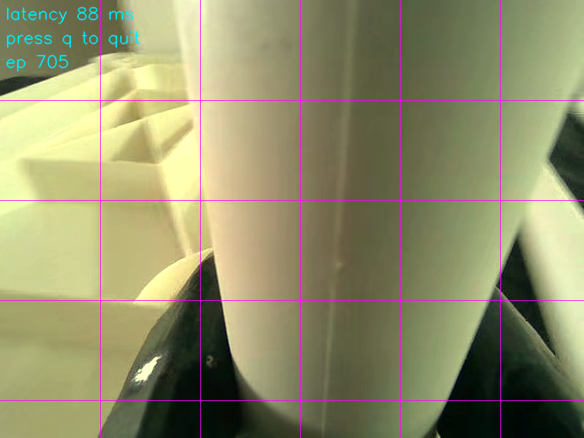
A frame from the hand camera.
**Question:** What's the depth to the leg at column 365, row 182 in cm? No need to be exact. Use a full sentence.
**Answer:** Relative to the camera, the leg at column 365, row 182 sits at a depth of 5 centimeters.

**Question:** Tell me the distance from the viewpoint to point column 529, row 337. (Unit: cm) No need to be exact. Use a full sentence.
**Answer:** Measured from the camera, point column 529, row 337 is 6 centimeters away.

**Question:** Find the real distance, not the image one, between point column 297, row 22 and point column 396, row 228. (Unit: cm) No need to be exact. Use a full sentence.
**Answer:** The 3D distance between point column 297, row 22 and point column 396, row 228 comes to 3 centimeters.

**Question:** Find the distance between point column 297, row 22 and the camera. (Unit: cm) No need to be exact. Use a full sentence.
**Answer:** The distance from the camera to point column 297, row 22 is 4 centimeters.

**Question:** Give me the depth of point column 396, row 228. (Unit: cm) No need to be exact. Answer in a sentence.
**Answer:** The distance from the camera to point column 396, row 228 comes out to 5 centimeters.

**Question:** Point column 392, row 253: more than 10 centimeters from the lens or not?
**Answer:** no

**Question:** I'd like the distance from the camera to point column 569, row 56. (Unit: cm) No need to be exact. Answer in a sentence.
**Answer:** The distance from the camera to point column 569, row 56 comes out to 5 centimeters.

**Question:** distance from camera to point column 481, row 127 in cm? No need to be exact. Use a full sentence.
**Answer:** Relative to the camera, point column 481, row 127 sits at a depth of 5 centimeters.

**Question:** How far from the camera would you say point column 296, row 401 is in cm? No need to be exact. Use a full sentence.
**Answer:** From the lens, point column 296, row 401 is about 6 centimeters away.

